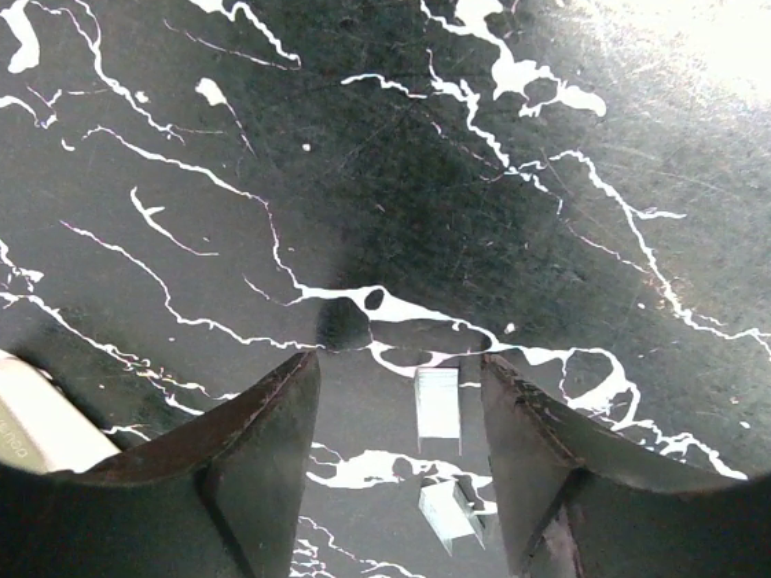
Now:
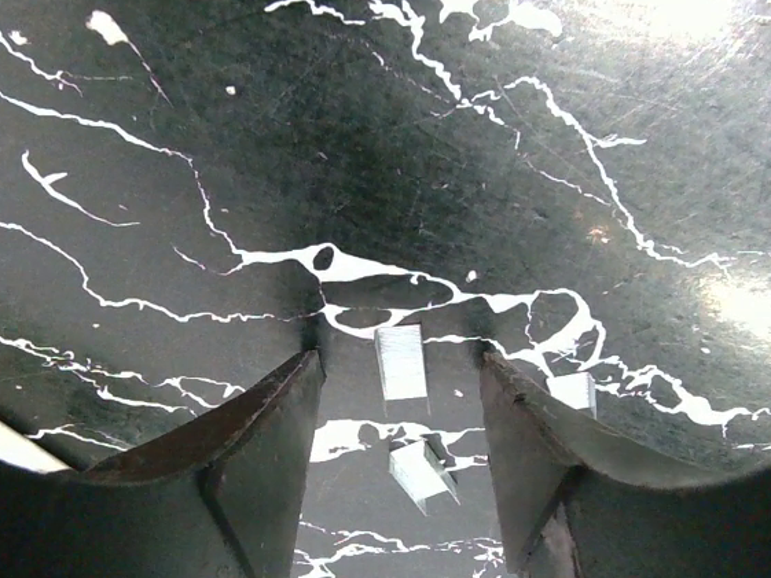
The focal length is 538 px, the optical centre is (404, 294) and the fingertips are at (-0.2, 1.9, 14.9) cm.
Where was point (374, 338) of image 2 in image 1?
[414, 377]
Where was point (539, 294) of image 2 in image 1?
[575, 351]
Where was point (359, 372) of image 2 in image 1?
[398, 408]
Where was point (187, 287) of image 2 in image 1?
[252, 313]
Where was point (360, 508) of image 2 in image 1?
[389, 540]
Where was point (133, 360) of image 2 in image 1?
[199, 373]
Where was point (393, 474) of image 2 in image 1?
[423, 510]
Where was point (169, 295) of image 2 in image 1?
[236, 319]
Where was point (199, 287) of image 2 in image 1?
[263, 314]
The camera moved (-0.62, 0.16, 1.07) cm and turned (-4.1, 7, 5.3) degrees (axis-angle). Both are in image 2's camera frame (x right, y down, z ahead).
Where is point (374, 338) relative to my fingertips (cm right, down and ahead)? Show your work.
Match in image 1: (414, 377)
Lens distortion: small
Corrected for the turn = (414, 377) rotated by (4.1, -7, -5.3) degrees = (354, 340)
Shift in x = 354 - 374 = -20 px
Pixels from centre = 354 - 404 = -50 px
Depth = (focal length × move right - pixels from centre × move ahead) / shift = (538 × (-0.62) - (-50) × 1.07) / (-20) = (-333.56 - (-53.5)) / (-20) = -280.06 / (-20) = 14.0 cm
Right of the camera = (x - centre x) × depth / focal length = (374 - 404) × 14.0 / 538 = -0.8 cm
Down from the camera = (y - centre y) × depth / focal length = (338 - 294) × 14.0 / 538 = 1.1 cm
Offset = (right, down, depth) - fingertips = (-0.8, 1.1, 14.0) - (-0.2, 1.9, 14.9) = (-0.6, -0.8, -0.9) cm
Between the fingers? maybe
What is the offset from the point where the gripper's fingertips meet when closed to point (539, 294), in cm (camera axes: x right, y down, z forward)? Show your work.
Match in image 1: (575, 351)
Lens distortion: small
Corrected for the turn = (575, 351) rotated by (4.1, -7, -5.3) degrees = (507, 299)
Shift in x = 507 - 539 = -32 px
Pixels from centre = 507 - 404 = 103 px
Depth = (focal length × move right - pixels from centre × move ahead) / shift = (538 × (-0.62) - 103 × 1.07) / (-32) = (-333.56 - 110.21) / (-32) = -443.77 / (-32) = 13.9 cm
Right of the camera = (x - centre x) × depth / focal length = (539 - 404) × 13.9 / 538 = 3.5 cm
Down from the camera = (y - centre y) × depth / focal length = (294 - 294) × 13.9 / 538 = 0.0 cm
Offset = (right, down, depth) - fingertips = (3.5, 0.0, 13.9) - (-0.2, 1.9, 14.9) = (3.7, -1.9, -1.0) cm
Between the fingers? no
